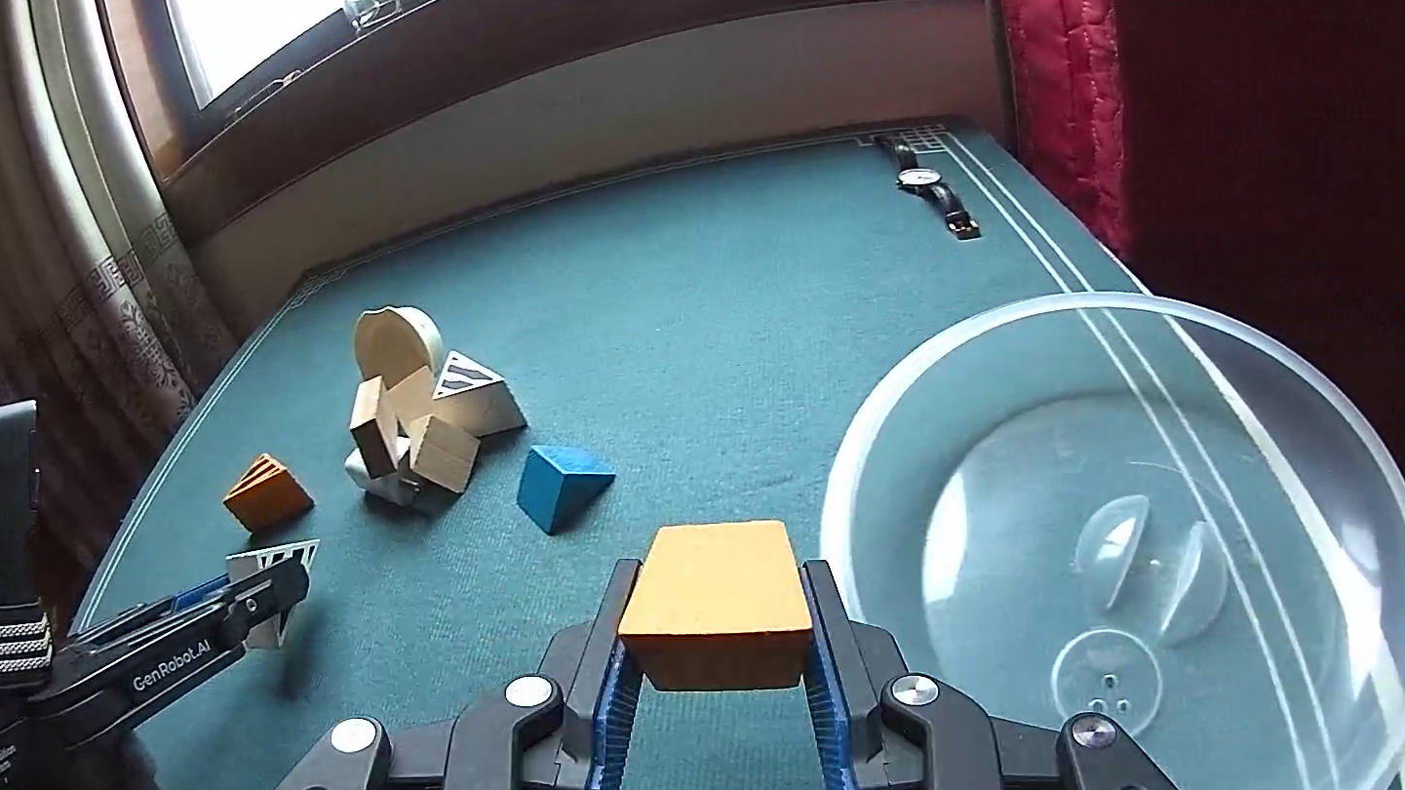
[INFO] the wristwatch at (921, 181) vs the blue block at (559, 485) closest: The blue block
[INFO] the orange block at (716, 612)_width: 3.0 cm
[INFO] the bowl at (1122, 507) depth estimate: 18.2 cm
